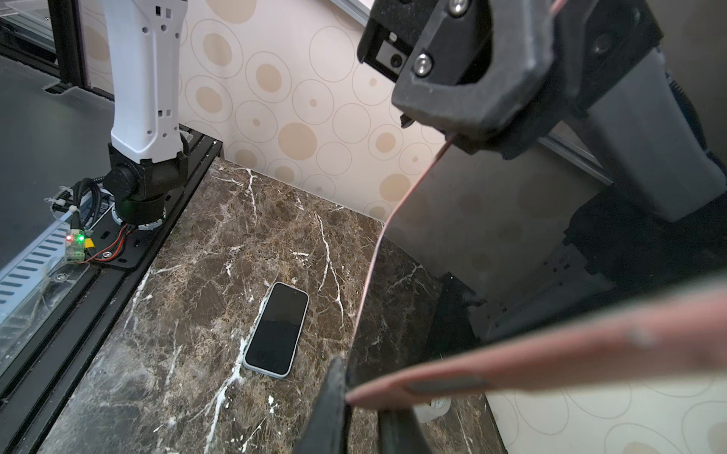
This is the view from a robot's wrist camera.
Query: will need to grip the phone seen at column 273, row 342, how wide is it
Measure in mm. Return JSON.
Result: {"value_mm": 75}
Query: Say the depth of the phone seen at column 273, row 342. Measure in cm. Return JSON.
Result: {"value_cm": 41.5}
